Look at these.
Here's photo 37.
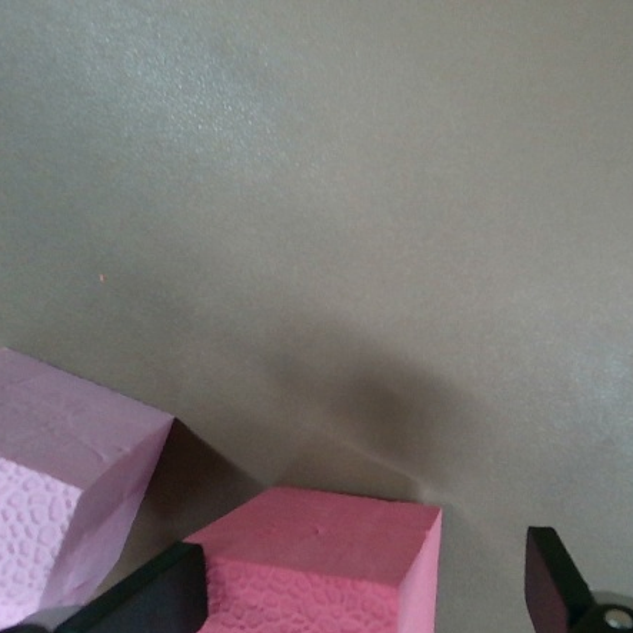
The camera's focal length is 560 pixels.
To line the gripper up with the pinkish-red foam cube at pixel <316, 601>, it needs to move 1 centimetre to the left.
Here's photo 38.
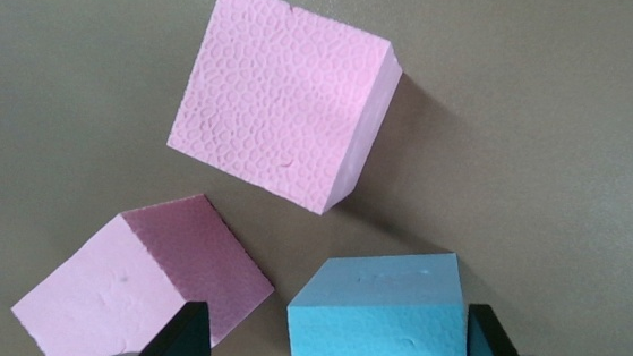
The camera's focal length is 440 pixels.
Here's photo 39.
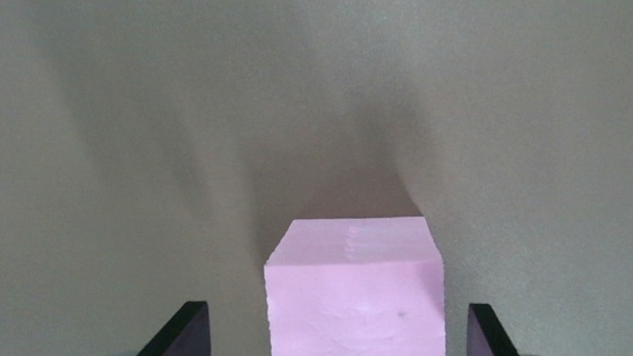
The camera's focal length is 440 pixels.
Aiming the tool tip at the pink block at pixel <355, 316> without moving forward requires 1 centimetre to the right and 1 centimetre up.
